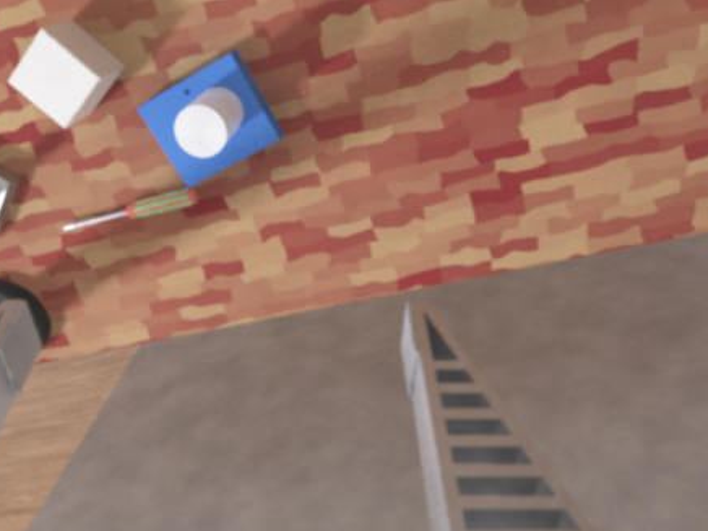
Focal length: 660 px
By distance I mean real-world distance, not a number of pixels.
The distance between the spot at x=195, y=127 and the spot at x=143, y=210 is 0.139 meters.
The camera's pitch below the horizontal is 63 degrees.
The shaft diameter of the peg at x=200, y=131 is 0.039 meters.
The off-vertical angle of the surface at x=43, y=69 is 90 degrees.
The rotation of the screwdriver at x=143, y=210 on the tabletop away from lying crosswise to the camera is 15 degrees.
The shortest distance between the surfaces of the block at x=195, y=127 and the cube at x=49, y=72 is 0.029 meters.
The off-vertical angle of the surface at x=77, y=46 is 1 degree.
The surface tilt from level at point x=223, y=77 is 0 degrees.
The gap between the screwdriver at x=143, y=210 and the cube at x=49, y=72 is 0.083 meters.
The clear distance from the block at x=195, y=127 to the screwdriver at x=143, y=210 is 0.006 meters.
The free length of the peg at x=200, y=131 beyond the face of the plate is 0.062 meters.
